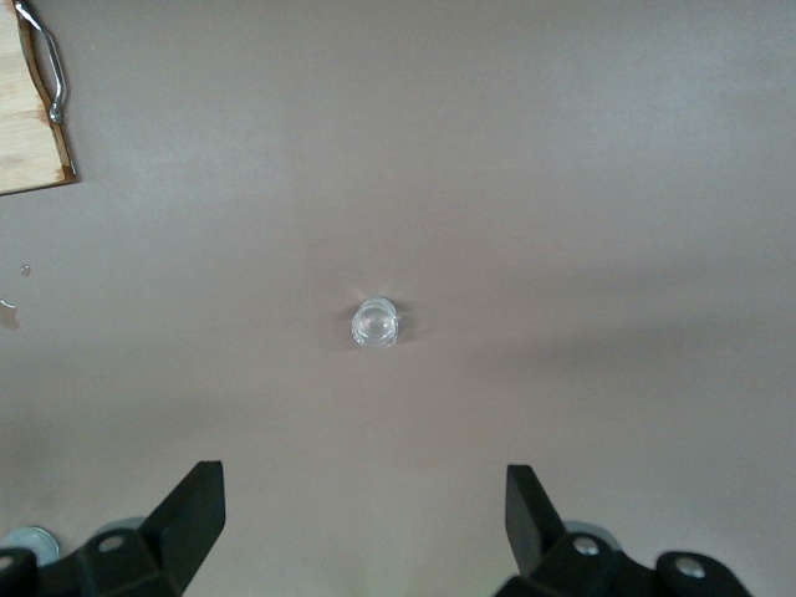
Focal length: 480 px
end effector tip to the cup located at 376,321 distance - 37.8 cm
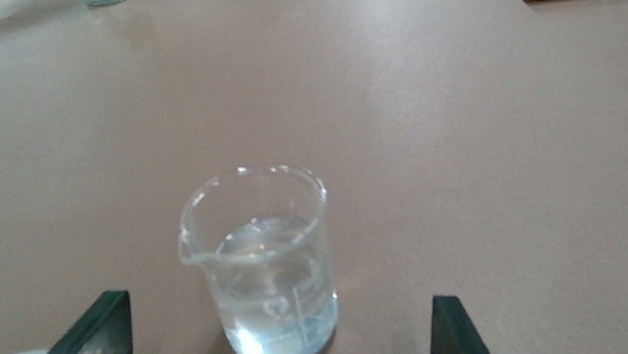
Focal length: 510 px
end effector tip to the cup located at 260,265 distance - 1.8 cm
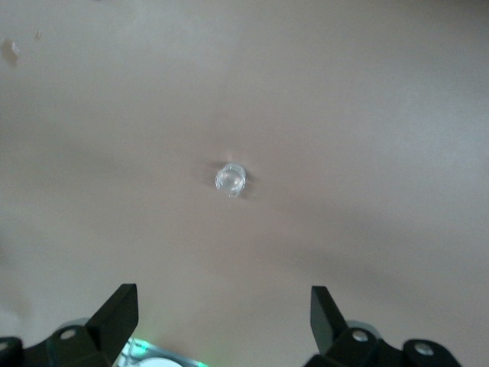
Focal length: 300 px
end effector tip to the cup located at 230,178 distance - 34.8 cm
